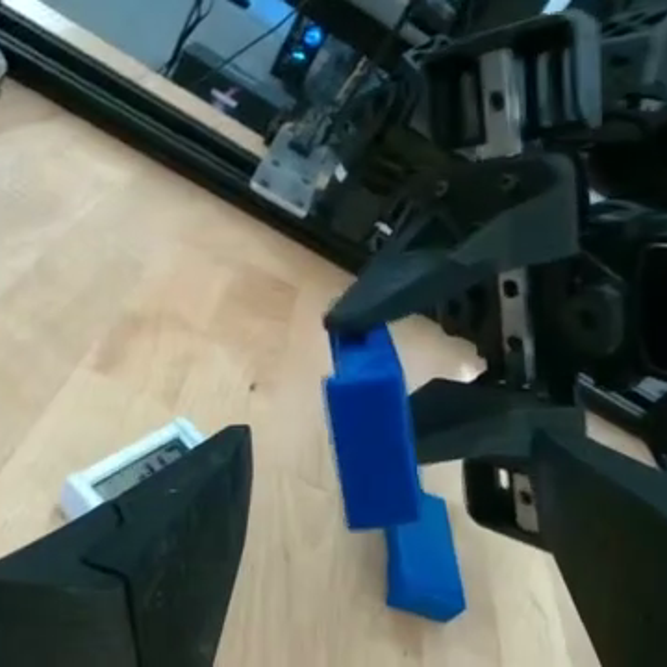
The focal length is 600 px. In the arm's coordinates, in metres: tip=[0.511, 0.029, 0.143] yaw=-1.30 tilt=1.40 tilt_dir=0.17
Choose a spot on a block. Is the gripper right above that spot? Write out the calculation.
Block: at (371, 451)
Going straight down, the gripper lands: below the picture
Error right in the picture ≈ 0.008 m
Error up in the picture ≈ 0.018 m
Picture right, in the arm's axes = (cos(yaw), sin(yaw)) = (cos(-1.30), sin(-1.30)) = (0.267, -0.964)
Picture up, in the arm's axes = (-sin(yaw), cos(yaw)) = (0.964, 0.267)
Move = error right × picture right + error up × picture up = 0.008 × (0.267, -0.964) + 0.018 × (0.964, 0.267) = (0.019, -0.003) m
Goal = tip + move = (0.511, 0.029) + (0.019, -0.003) = (0.530, 0.026) m
Distance to move = √(0.019² + (-0.003)²) = 0.019 m
Lined up (within 0.02 m)? 0.019 < 0.02, so yes
